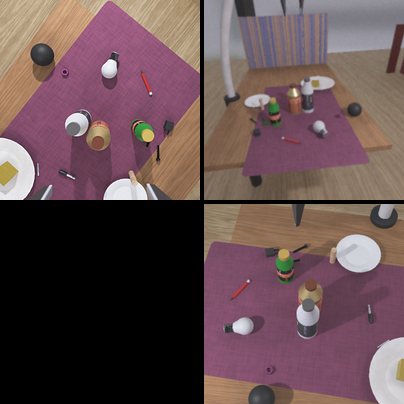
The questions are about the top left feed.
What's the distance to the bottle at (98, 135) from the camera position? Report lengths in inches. About 16.4 in.
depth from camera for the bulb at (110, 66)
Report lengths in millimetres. About 500 mm.
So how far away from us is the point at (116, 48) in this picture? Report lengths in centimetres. About 54.4 cm.
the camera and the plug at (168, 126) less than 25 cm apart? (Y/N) N.
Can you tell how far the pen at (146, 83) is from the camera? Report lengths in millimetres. About 537 mm.
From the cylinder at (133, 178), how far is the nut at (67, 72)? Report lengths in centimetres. About 38.0 cm.
